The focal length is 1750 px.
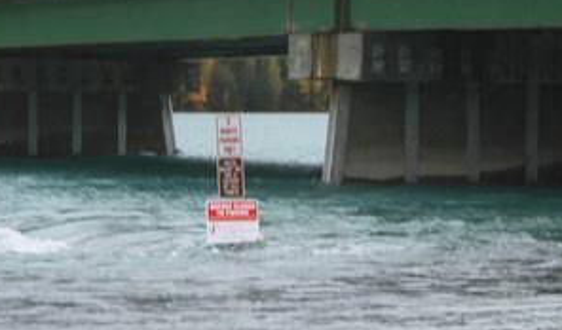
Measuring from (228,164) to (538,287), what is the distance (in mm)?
7433

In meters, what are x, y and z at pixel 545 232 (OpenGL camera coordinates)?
(5.88, -1.50, -39.16)

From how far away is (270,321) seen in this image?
22819mm

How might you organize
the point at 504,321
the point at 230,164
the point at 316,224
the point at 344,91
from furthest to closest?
the point at 344,91 > the point at 316,224 > the point at 230,164 > the point at 504,321

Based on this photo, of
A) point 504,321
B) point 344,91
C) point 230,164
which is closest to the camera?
point 504,321

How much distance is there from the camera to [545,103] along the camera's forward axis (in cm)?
6179

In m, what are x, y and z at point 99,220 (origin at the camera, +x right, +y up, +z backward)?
(-4.34, -1.34, -41.95)

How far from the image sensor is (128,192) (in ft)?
183

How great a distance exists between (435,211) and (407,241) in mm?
9548

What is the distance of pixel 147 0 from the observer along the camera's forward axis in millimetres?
63851

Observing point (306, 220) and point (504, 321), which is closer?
point (504, 321)

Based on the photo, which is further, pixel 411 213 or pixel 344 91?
pixel 344 91

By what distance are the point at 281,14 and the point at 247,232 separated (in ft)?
79.5

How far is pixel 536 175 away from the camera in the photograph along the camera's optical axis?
6149cm

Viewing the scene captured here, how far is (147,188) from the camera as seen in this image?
5870cm

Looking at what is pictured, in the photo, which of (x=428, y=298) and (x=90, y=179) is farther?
(x=90, y=179)

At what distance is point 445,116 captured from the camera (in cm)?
5802

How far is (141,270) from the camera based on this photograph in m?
29.8

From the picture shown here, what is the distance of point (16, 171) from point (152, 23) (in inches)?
496

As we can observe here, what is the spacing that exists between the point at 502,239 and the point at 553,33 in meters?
24.7

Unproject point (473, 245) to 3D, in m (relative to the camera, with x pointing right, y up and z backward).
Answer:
(3.87, -1.62, -35.42)

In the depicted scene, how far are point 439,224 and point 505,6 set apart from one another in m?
11.5

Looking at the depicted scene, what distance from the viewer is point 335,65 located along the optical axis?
5618 cm
